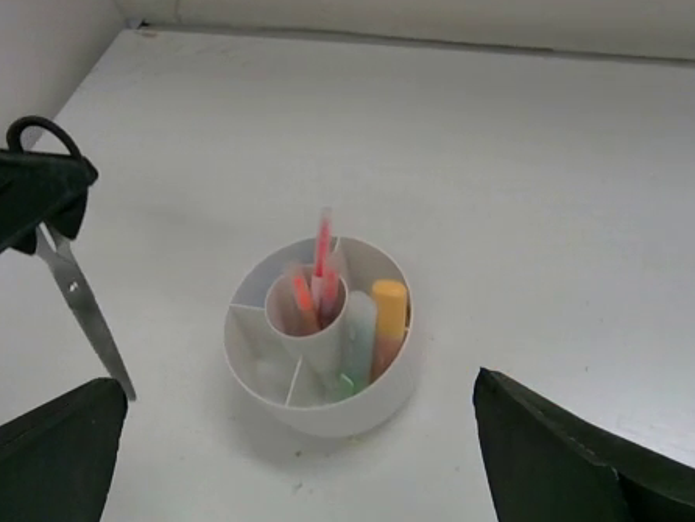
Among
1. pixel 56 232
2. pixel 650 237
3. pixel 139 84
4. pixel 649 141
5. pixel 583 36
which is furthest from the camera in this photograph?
pixel 139 84

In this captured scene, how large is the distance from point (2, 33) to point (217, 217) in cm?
40.6

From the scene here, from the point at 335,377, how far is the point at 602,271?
0.249 m

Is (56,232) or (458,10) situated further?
(458,10)

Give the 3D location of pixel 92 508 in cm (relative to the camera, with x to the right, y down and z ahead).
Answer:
(-5.3, 5.2, 12.3)

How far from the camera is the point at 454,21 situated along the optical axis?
73.0 cm

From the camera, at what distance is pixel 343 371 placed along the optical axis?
448 millimetres

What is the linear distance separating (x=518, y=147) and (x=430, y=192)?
98 mm

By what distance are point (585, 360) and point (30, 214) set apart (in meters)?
0.408

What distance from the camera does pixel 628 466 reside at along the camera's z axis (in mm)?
85

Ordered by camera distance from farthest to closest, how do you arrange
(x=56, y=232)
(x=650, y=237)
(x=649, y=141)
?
(x=649, y=141) > (x=650, y=237) > (x=56, y=232)

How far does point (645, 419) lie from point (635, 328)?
76 millimetres

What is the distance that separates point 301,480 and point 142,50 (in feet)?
2.190

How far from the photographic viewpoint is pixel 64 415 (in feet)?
0.366

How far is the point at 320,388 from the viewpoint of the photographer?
45.9 centimetres

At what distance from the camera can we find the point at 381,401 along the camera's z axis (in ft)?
1.457

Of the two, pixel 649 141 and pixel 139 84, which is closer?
pixel 649 141

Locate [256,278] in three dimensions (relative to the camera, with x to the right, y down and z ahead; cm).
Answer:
(-7.4, 1.4, 49.9)

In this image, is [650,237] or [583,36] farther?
[583,36]

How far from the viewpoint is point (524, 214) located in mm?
582

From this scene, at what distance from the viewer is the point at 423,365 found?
51.9 cm

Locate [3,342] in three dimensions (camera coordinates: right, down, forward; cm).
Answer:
(-36.9, 8.6, 63.7)

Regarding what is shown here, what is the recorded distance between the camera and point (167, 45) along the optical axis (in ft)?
2.854
